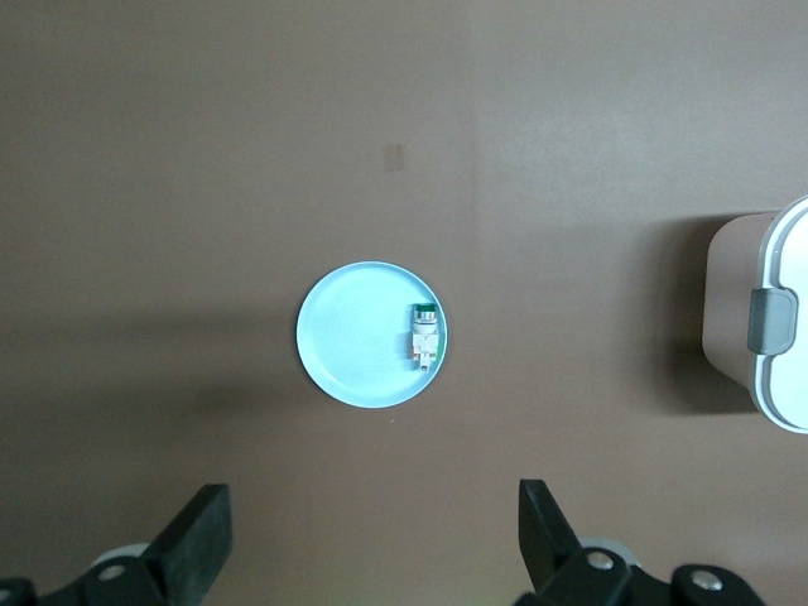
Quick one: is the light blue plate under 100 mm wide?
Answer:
No
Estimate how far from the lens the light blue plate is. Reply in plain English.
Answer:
It's about 612 mm away.
